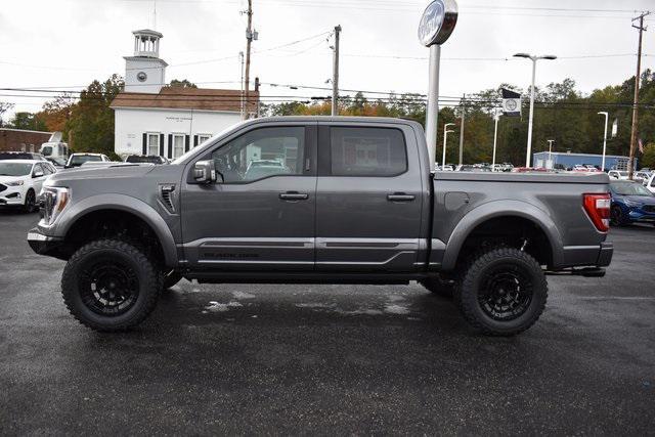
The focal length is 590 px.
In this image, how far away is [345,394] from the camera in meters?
4.10

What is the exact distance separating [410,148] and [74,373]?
3463 mm

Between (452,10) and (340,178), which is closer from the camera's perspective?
(340,178)

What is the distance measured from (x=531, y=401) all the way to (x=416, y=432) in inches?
40.3

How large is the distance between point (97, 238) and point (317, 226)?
219 cm

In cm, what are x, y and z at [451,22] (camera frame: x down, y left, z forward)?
(-369, -233, 1106)

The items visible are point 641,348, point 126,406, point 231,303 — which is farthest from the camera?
point 231,303

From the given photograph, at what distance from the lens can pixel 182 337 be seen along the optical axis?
17.8ft

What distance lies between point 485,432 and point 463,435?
0.15 metres

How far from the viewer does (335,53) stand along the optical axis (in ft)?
120

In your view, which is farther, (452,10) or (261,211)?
(452,10)

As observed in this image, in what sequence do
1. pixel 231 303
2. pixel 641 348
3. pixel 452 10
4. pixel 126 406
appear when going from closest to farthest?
pixel 126 406 < pixel 641 348 < pixel 231 303 < pixel 452 10

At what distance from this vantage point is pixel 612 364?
4871 mm

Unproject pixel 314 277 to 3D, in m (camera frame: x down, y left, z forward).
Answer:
(0.56, 0.12, 5.57)

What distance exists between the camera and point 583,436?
3510 millimetres

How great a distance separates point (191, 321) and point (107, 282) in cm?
93

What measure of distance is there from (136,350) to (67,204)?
152 centimetres

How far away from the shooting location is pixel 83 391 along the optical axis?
405 cm

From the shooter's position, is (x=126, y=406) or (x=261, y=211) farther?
(x=261, y=211)

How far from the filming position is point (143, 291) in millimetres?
5391

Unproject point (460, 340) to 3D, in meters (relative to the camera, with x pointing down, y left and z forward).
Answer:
(1.15, -1.25, 5.54)

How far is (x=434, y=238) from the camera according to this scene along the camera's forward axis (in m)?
5.50

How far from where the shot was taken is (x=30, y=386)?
4.12 meters
